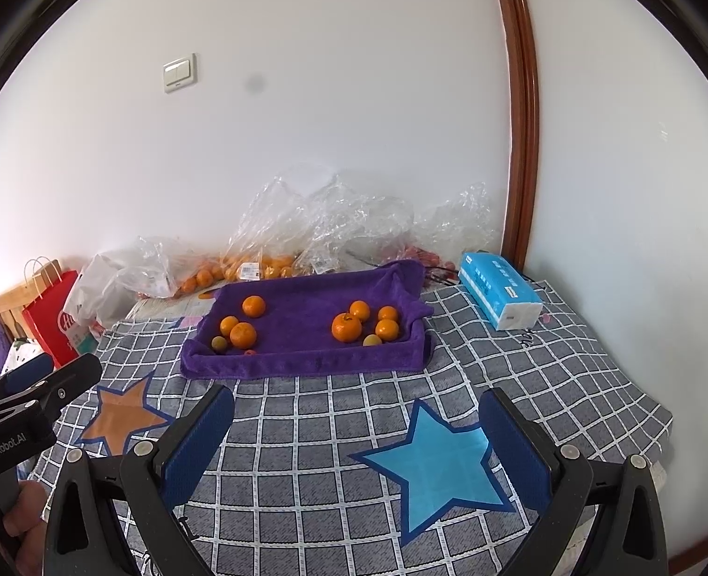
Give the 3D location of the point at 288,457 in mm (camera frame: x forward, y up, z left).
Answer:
(258, -176, 70)

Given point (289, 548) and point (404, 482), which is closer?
point (289, 548)

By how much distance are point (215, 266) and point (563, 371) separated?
70.9 cm

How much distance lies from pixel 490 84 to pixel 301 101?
44.4 cm

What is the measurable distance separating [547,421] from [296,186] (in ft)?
2.082

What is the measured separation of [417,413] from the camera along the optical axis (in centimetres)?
30.4

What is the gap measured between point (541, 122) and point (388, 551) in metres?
0.812

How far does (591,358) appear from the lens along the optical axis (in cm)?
33.7

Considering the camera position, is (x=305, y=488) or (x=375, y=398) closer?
(x=305, y=488)

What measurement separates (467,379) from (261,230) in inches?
19.24

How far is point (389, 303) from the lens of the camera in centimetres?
48.7

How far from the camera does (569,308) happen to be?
471mm

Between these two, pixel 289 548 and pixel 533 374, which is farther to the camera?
pixel 533 374

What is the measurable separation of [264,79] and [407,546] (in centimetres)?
78.7

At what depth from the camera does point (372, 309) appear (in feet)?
1.578

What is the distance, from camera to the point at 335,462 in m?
0.252

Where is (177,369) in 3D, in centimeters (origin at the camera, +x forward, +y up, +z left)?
(36.9, -12.1, 27.3)

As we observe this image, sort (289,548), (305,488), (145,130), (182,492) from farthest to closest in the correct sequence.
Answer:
(145,130) > (305,488) > (289,548) > (182,492)

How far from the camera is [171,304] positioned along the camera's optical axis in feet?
1.773

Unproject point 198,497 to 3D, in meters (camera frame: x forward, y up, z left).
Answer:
(0.207, -0.214, 0.164)

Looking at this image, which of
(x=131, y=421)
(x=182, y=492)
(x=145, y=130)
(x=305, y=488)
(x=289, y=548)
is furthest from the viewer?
(x=145, y=130)

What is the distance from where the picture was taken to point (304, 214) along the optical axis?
589 mm

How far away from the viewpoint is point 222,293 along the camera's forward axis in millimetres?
495
